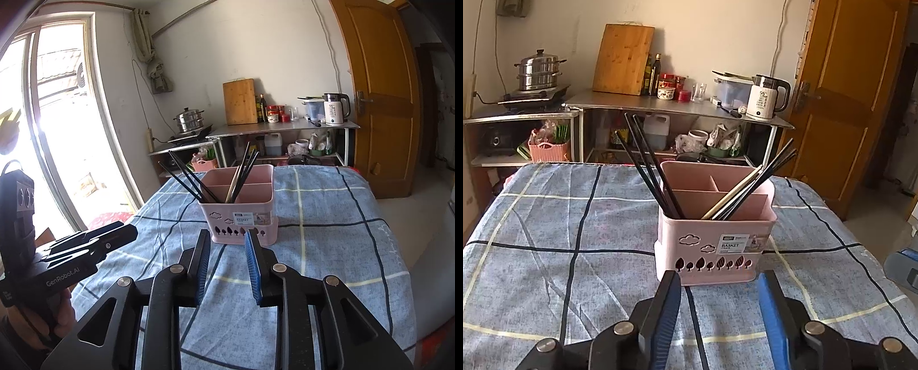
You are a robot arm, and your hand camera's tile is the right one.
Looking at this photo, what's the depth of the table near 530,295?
0.28 m

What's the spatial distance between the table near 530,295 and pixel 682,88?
1.55 m

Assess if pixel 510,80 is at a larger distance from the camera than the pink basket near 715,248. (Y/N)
Y

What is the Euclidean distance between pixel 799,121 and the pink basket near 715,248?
1.38 m

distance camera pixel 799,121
1.48 m

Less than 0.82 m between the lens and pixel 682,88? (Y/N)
N

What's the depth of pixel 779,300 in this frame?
0.09 m

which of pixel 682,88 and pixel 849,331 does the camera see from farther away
pixel 682,88

